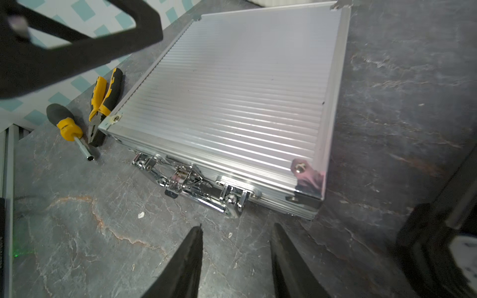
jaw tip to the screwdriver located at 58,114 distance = 15.1 in
